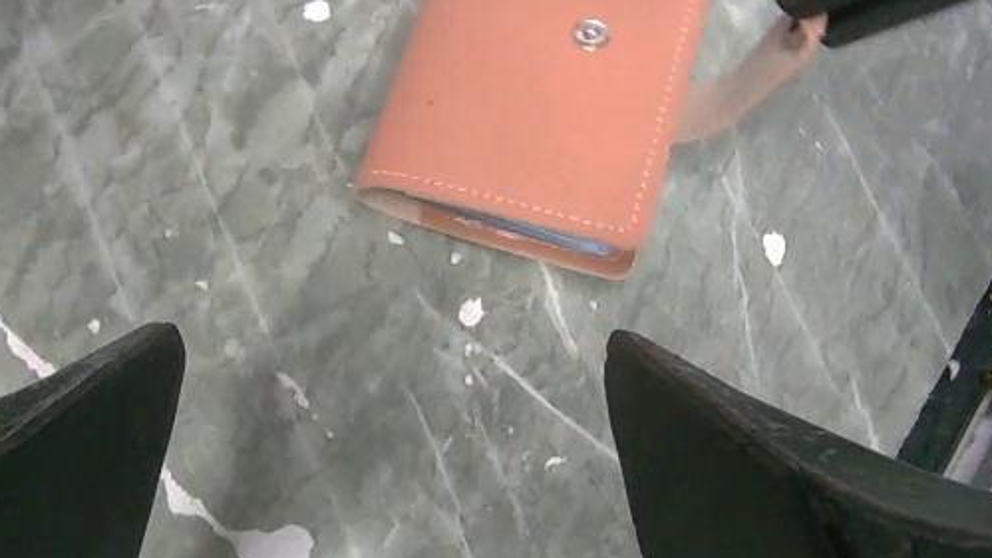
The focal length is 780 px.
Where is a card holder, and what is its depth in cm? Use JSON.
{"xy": [541, 96], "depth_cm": 19.1}
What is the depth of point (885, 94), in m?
0.275
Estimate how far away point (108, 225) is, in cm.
19.2
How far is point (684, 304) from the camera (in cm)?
23.3
